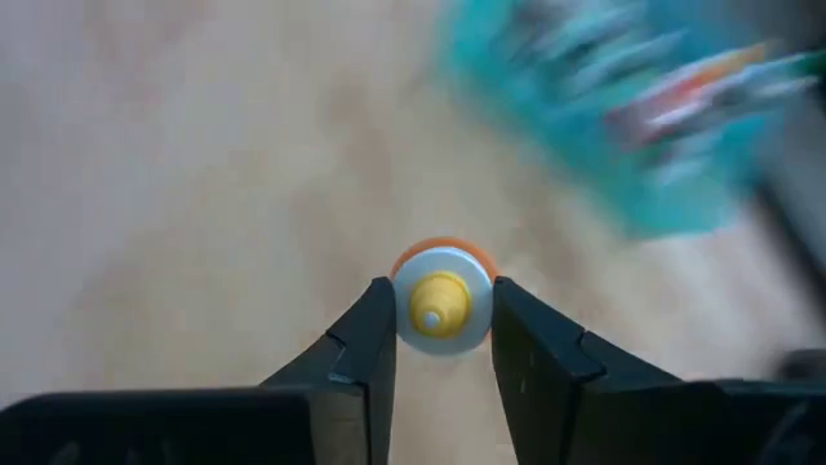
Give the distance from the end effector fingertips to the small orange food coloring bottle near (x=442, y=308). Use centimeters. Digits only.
1.5

